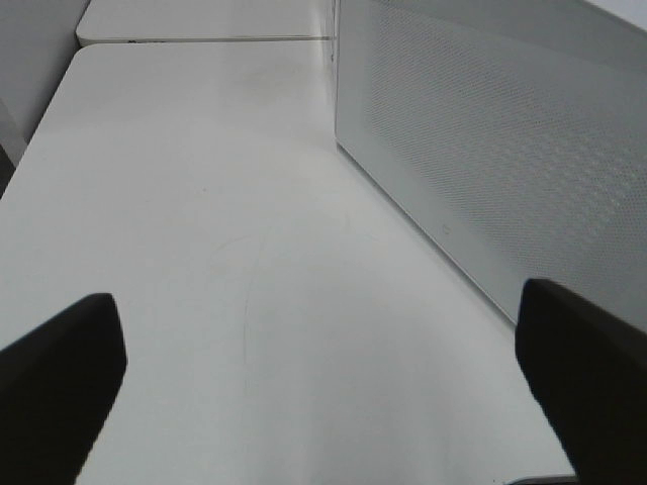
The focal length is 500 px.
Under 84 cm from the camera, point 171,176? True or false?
True

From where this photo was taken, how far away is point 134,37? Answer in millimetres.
Approximately 703 mm.

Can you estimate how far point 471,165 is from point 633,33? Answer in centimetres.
Straight line: 14.7 cm.

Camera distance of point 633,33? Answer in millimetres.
Close to 230 mm.

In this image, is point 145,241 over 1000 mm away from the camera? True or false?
False

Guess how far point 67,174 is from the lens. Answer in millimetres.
518 mm, roughly.

